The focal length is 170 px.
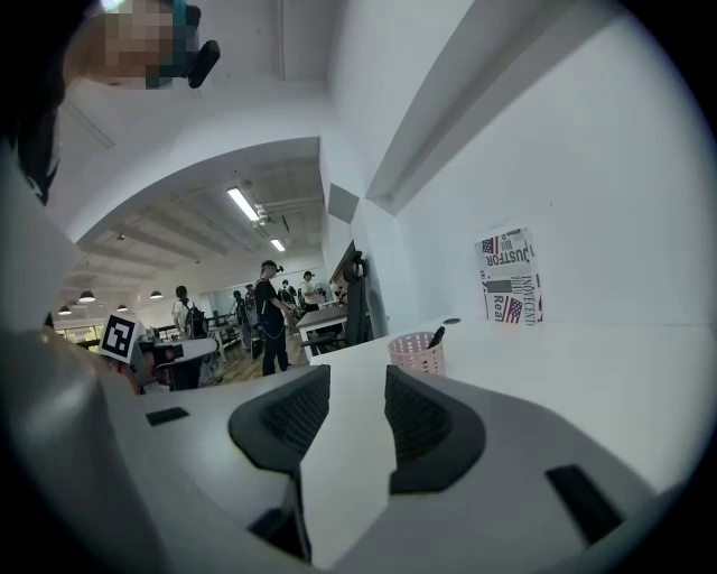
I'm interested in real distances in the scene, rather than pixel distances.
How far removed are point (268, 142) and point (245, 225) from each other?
3.706 m

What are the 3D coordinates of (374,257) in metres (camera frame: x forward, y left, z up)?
(0.958, -0.095, 0.156)

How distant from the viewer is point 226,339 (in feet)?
13.243

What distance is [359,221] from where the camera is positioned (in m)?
1.092

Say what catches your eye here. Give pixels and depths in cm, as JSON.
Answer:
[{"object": "holder", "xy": [417, 354], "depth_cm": 21.4}]

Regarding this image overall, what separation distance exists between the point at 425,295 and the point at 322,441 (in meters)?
0.816

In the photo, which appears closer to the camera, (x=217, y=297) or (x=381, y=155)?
(x=381, y=155)

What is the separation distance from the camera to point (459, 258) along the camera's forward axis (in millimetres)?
590

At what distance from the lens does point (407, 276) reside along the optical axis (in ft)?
3.213

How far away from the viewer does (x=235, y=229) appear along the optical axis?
151.53 inches

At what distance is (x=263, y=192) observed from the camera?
278.7 cm

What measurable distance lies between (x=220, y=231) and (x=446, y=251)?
16.153 feet

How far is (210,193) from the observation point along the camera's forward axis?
227.2 centimetres

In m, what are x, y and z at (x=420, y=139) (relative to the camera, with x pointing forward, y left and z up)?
(0.543, -0.255, 0.591)

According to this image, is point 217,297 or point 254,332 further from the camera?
point 217,297

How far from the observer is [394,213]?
0.982 metres

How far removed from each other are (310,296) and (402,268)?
3652mm

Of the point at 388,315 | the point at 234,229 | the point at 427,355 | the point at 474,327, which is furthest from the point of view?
the point at 234,229
